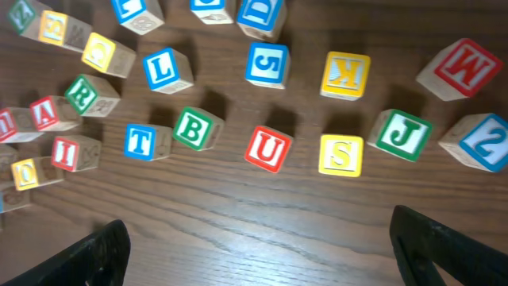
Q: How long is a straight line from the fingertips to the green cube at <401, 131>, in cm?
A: 14.5 centimeters
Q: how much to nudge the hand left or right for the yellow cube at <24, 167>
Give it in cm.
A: 23.8 centimeters to the left
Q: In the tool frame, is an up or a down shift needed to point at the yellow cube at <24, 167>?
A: down
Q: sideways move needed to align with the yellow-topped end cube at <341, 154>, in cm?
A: 6.7 centimeters to the right
